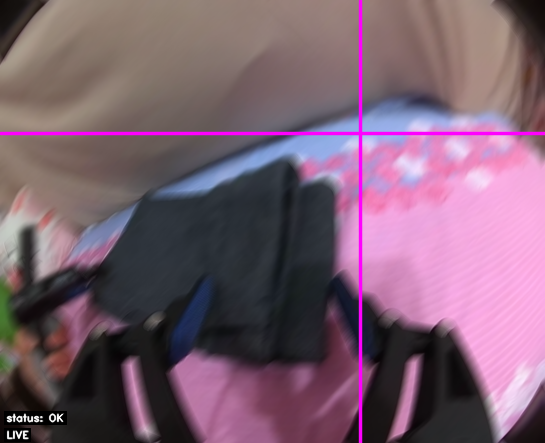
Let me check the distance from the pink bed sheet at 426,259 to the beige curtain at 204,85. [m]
Approx. 0.273 meters

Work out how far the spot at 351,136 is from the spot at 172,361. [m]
Approx. 0.304 meters

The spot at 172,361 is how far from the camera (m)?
Approx. 0.058 meters

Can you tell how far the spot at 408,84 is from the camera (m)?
Approx. 0.215 meters

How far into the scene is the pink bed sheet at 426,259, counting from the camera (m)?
Approx. 0.128 meters

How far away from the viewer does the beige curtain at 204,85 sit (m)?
Approx. 0.189 meters

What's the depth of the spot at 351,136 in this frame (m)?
Approx. 0.261 meters

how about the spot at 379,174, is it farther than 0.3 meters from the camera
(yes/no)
No

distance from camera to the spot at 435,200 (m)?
Approx. 0.154 meters

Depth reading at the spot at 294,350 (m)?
Approx. 0.109 meters

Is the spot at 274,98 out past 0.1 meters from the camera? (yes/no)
Yes

